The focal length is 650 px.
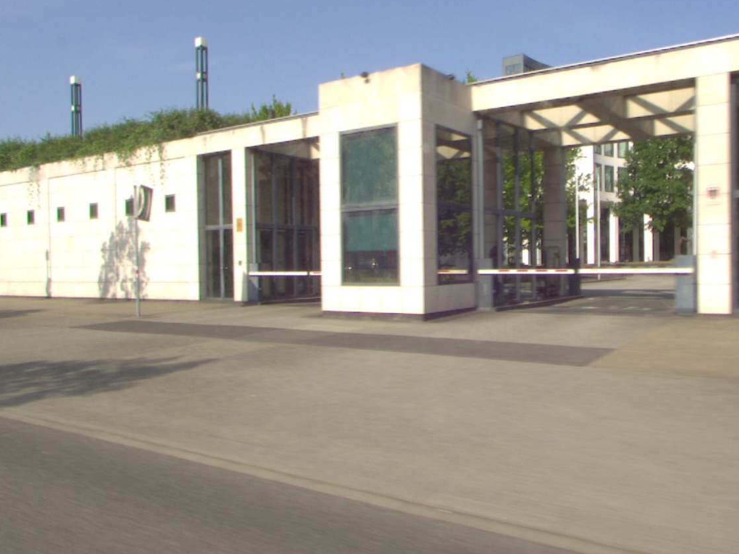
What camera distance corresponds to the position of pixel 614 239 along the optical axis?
6629 cm

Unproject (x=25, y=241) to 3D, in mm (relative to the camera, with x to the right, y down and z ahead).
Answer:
(-15035, -1526, 30202)

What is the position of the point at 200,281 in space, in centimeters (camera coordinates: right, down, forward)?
(-576, 16, 2302)

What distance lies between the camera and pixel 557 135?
20.7 meters

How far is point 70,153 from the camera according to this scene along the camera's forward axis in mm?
28346

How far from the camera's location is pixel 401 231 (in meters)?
14.7

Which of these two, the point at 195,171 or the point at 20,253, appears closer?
the point at 195,171

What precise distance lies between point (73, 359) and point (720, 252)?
12304 mm

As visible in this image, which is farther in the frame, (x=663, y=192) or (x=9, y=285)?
(x=663, y=192)

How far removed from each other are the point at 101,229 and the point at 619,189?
45918mm

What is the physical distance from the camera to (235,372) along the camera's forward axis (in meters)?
9.42

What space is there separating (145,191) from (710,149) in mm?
17024

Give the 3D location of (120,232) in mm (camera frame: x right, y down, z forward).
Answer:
(-9468, -1641, 25864)

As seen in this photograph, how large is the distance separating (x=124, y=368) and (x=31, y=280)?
22842mm

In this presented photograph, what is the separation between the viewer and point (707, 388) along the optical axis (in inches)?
280

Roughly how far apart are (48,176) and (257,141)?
1266 cm

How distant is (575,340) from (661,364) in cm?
244

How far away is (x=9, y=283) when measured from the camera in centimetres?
3112

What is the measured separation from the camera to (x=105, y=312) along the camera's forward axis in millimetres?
20286

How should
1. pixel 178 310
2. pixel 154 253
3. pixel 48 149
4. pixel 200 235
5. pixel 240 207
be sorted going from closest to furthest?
pixel 178 310 < pixel 240 207 < pixel 200 235 < pixel 154 253 < pixel 48 149

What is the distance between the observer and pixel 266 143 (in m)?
20.8

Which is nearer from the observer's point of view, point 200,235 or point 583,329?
point 583,329

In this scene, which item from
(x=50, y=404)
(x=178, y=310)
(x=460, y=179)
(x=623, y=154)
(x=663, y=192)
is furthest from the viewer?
(x=623, y=154)
